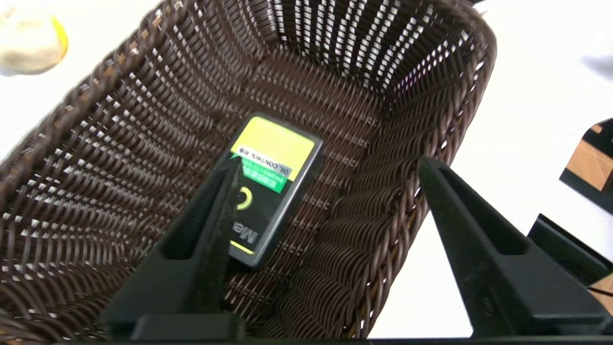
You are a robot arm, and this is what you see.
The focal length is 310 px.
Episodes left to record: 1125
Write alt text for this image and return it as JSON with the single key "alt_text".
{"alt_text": "A brown wicker basket on a white surface, holding a black package with a green and yellow label, seen between two dark gripper jaws."}

I want to know how far the point near (268, 186) is from the camera. Report lengths in cm. Digits only.
25.7

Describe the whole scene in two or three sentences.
A dark brown woven basket sits on a white surface, with a flat black, green and yellow package inside it. Two dark gripper jaws come in from the bottom of the view. A pale rounded object with a yellow patch is at the top left, and some black and orange-brown items are partly visible at the right edge.

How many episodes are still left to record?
There are 1125 episodes left to record.

Which is further into the scene, the spot at pixel (86, 242) or the spot at pixel (588, 101)?
spot at pixel (588, 101)

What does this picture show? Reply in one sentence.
A gripper's dark jaws reach over a brown woven basket with a black, green and yellow package lying inside it.

